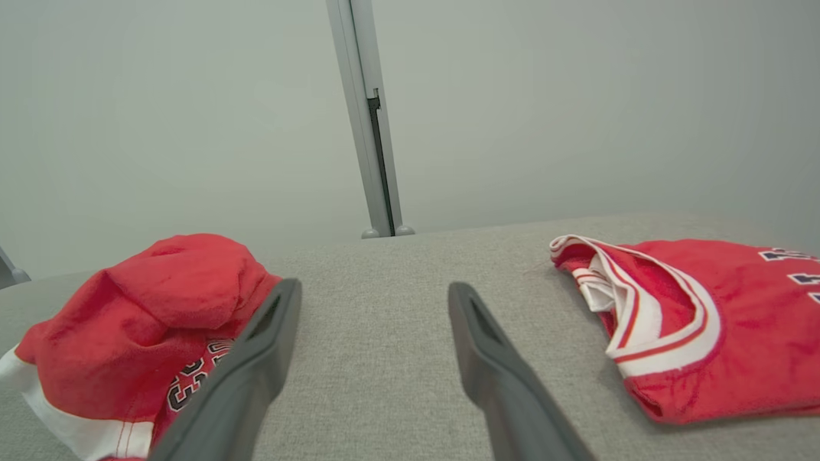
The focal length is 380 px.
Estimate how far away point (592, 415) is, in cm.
20.6
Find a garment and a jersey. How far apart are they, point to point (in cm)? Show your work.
Garment: pixel (152, 321), depth ≈ 22.4 cm
Jersey: pixel (732, 321), depth ≈ 21.8 cm
Difference in the image plane ≈ 34.9 cm
Depth difference = 22.4 − 21.8 = 0.6 cm
Distance = √(difference in the image plane² + depth difference²) = √(34.9² + 0.6²) = 34.9 cm
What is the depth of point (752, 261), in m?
0.253
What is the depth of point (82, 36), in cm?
63.3
